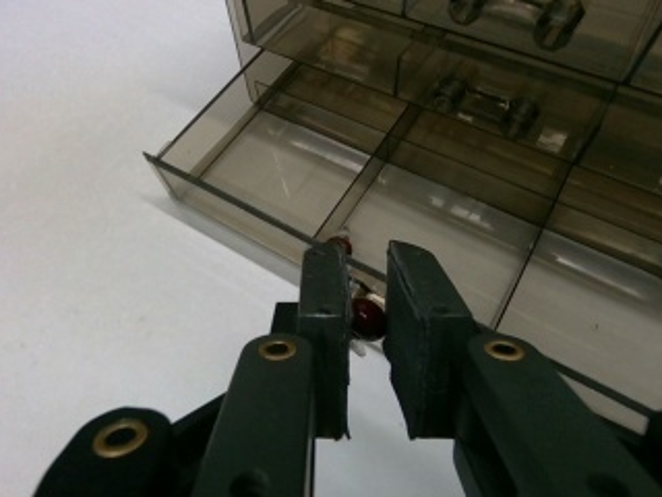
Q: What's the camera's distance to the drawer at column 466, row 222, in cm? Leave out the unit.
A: 19.0
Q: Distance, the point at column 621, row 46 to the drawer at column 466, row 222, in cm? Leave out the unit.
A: 8.4
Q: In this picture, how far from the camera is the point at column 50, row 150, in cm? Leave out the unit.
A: 22.7
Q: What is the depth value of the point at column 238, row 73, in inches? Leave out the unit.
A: 7.9
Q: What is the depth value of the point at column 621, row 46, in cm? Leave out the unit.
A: 12.1
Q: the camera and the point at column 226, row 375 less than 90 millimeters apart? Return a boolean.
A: False
